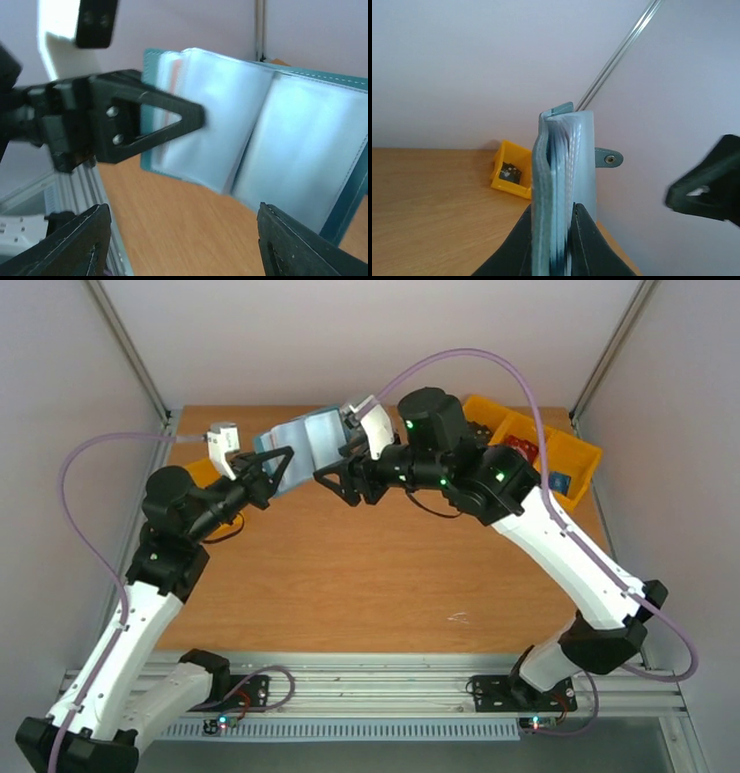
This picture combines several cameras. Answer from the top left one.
Along the camera's viewing axis, the faint reddish strip @ (177, 70) is 15.1 cm out.
The TCP must translate sideways to align with the faint reddish strip @ (177, 70), by 0.5 cm to the left.
The gripper's vertical error to the faint reddish strip @ (177, 70), expressed in its own frame, is 4.6 cm up.
